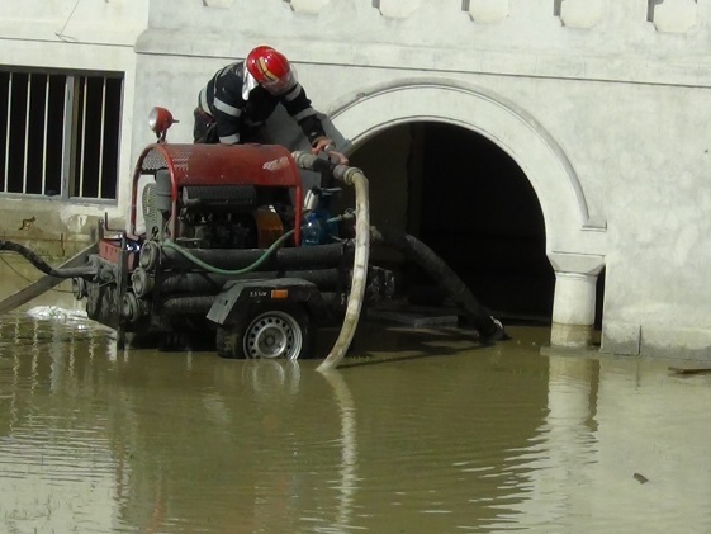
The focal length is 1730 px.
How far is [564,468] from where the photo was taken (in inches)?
395

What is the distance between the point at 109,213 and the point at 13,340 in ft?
13.7

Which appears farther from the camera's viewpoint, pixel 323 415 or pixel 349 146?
pixel 349 146

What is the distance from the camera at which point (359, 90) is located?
47.0 feet

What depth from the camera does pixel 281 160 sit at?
43.7 ft

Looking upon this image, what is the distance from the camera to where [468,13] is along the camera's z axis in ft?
47.0

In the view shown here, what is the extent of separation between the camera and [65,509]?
8.47 meters

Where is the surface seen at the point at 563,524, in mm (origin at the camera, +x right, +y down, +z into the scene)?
(1057, 1308, 8774)

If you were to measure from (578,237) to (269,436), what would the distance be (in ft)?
15.2

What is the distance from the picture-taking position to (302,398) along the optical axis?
460 inches

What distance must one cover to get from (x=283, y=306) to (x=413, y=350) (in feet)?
5.42

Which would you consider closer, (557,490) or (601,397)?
(557,490)

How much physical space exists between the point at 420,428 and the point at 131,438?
192 centimetres

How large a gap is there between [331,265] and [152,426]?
3268 mm

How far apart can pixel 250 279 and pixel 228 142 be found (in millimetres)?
1391

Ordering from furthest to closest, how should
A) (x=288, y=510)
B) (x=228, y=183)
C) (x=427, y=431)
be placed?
(x=228, y=183) → (x=427, y=431) → (x=288, y=510)

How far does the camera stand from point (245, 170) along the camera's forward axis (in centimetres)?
1313

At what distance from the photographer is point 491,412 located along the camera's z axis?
11.6 metres

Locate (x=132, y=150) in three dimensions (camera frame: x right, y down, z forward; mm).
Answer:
(-1884, -985, 14602)

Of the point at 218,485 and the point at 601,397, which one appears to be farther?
the point at 601,397

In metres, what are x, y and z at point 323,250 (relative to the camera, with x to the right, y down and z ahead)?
(-0.25, -0.13, 13.39)

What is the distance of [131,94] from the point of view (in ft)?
56.9

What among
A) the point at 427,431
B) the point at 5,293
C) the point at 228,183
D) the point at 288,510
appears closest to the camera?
the point at 288,510
